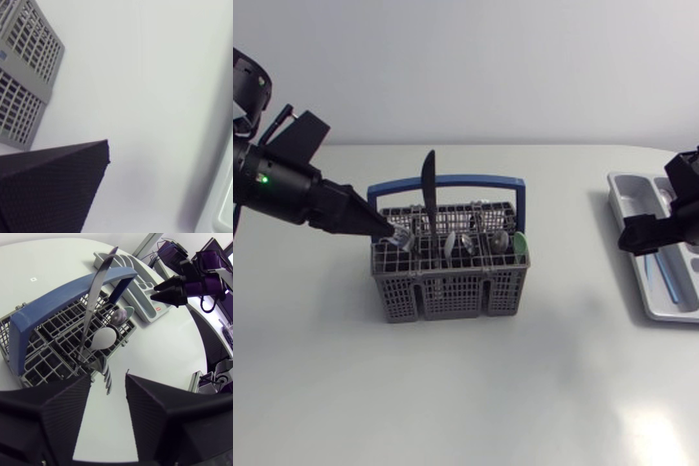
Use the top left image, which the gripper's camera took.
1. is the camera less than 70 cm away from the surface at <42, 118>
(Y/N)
Y
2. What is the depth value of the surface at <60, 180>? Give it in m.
0.073 m
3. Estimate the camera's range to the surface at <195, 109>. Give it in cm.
24.1 cm
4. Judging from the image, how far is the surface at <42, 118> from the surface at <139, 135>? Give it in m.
0.122 m
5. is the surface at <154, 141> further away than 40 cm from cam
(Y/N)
N
